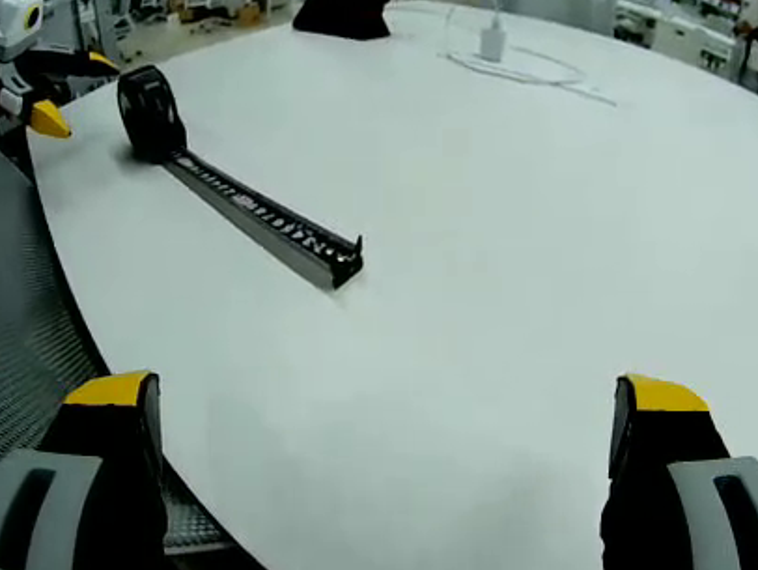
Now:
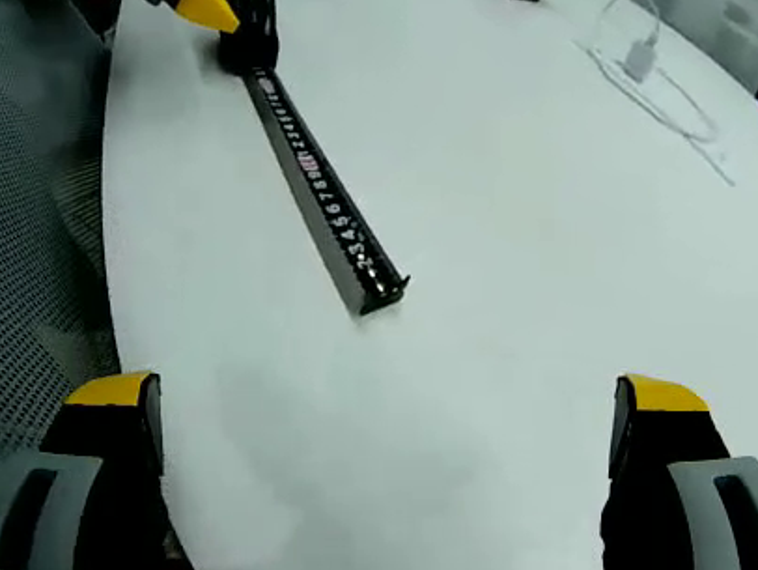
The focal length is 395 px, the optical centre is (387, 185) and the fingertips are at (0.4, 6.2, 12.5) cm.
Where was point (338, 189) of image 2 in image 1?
[277, 208]
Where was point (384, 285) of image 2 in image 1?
[343, 256]
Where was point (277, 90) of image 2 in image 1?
[195, 163]
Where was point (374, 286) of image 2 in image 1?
[334, 261]
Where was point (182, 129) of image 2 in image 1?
[120, 213]
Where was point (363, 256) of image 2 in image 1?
[317, 244]
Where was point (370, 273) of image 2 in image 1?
[328, 253]
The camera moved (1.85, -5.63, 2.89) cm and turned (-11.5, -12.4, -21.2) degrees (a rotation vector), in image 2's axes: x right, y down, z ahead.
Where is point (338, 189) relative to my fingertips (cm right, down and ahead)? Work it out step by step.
In image 1: (277, 208)
Lens distortion: small
With the camera's turn undone = (277, 208) rotated by (11.5, 12.4, 21.2) degrees = (376, 105)
Disparity in y = 105 - 189 = -84 px
Pixels from centre = 105 - 185 = -80 px
Depth = (focal length × move down - pixels from centre × move ahead) / disparity = (395 × (-5.63) - (-80) × 2.89) / (-84) = (-2223.85 - (-231.2)) / (-84) = -1992.65 / (-84) = 23.7 cm
Right of the camera = (x - centre x) × depth / focal length = (338 - 387) × 23.7 / 395 = -2.9 cm
Down from the camera = (y - centre y) × depth / focal length = (189 - 185) × 23.7 / 395 = 0.2 cm
Offset = (right, down, depth) - fingertips = (-2.9, 0.2, 23.7) - (0.4, 6.2, 12.5) = (-3.3, -6.0, 11.2) cm
Is that point where the fingertips would close? no
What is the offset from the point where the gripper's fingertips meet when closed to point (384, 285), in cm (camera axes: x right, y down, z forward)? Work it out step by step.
In image 1: (343, 256)
Lens distortion: small
With the camera's turn undone = (343, 256) rotated by (11.5, 12.4, 21.2) degrees = (419, 173)
Disparity in y = 173 - 285 = -112 px
Pixels from centre = 173 - 185 = -12 px
Depth = (focal length × move down - pixels from centre × move ahead) / disparity = (395 × (-5.63) - (-12) × 2.89) / (-112) = (-2223.85 - (-34.68)) / (-112) = -2189.17 / (-112) = 19.5 cm
Right of the camera = (x - centre x) × depth / focal length = (384 - 387) × 19.5 / 395 = -0.1 cm
Down from the camera = (y - centre y) × depth / focal length = (285 - 185) × 19.5 / 395 = 4.9 cm
Offset = (right, down, depth) - fingertips = (-0.1, 4.9, 19.5) - (0.4, 6.2, 12.5) = (-0.5, -1.3, 7.0) cm
Is that point where the fingertips would close? no
